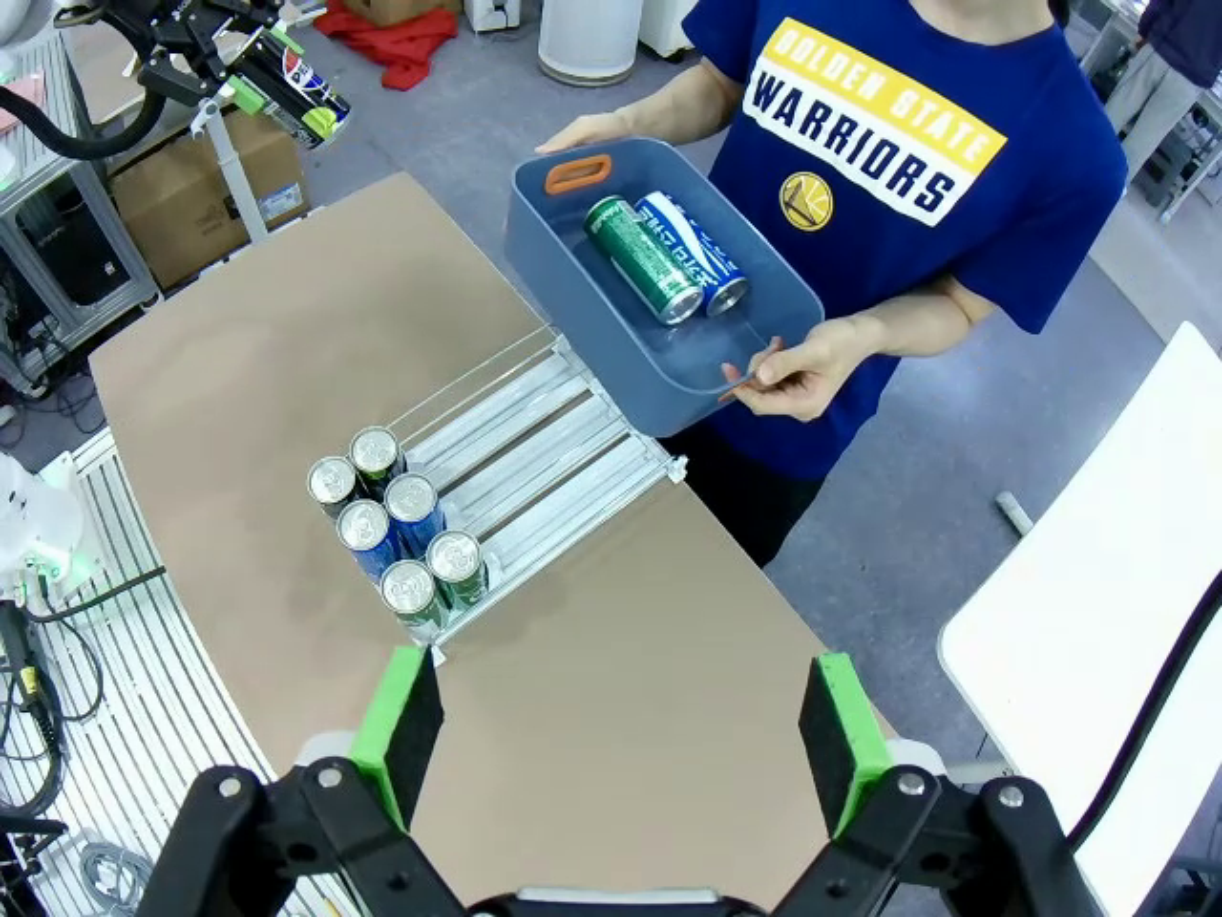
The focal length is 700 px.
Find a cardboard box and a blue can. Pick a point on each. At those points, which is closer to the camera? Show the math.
Cardboard box: pixel (176, 205), depth ≈ 189.1 cm
Blue can: pixel (417, 520), depth ≈ 68.0 cm
Depths: 68.0 < 189.1
Closer: blue can
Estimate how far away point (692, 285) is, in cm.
64.3
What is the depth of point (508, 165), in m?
2.307
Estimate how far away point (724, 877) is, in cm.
64.3
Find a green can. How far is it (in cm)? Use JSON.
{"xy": [638, 243], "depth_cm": 65.7}
